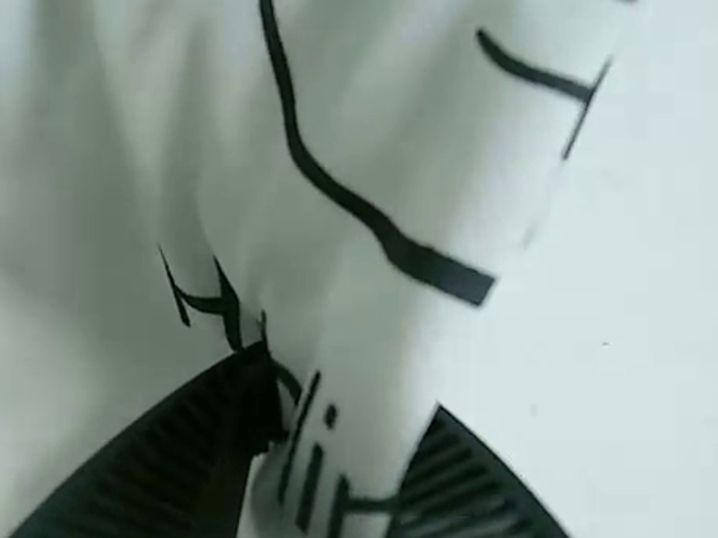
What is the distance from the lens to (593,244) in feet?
0.999

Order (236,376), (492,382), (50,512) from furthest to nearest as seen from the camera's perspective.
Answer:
1. (492,382)
2. (236,376)
3. (50,512)

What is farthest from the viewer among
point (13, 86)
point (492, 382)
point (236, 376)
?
point (492, 382)

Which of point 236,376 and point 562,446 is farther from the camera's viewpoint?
point 562,446

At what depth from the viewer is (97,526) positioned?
0.234 ft

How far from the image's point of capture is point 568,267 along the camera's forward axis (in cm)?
30.0

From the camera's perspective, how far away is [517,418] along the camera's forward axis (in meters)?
0.291

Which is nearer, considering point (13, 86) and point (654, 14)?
point (13, 86)

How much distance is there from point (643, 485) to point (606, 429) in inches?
1.33

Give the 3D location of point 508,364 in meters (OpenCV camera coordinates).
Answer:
(0.061, 0.039, 0.289)

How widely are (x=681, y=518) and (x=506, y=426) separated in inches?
4.16

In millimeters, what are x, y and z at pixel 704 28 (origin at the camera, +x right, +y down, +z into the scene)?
(156, -108, 323)

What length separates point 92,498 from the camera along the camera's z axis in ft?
0.245

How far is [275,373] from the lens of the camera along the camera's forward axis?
4.05 inches

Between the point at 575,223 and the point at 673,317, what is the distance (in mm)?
67

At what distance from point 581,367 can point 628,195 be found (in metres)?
0.077

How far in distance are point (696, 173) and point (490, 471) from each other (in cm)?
28.7

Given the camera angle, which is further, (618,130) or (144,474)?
(618,130)

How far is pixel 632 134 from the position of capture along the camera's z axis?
1.016 ft

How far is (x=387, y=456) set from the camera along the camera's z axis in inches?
3.25

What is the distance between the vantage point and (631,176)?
310 mm

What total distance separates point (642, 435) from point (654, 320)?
5.1cm

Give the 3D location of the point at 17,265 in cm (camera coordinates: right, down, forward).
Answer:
(-7.6, -0.1, 15.5)
